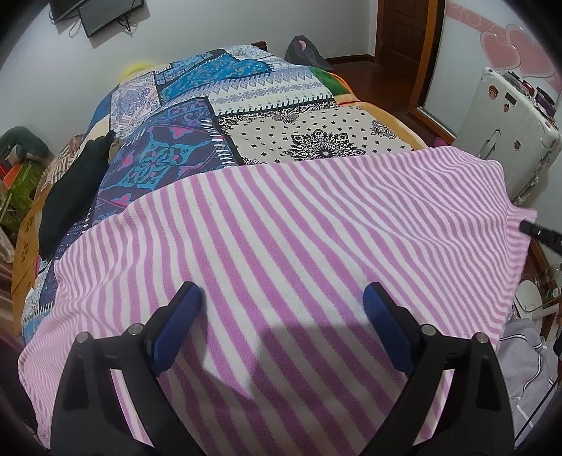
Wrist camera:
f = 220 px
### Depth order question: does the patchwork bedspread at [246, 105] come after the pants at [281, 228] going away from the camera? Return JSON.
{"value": true}

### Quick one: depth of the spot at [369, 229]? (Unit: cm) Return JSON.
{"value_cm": 13.6}

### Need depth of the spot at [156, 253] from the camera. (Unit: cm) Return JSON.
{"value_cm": 13.0}

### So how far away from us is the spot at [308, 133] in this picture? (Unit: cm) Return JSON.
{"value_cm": 28.7}

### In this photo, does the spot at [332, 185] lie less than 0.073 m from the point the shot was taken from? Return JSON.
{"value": false}

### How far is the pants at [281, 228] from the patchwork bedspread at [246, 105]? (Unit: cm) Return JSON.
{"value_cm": 28.2}

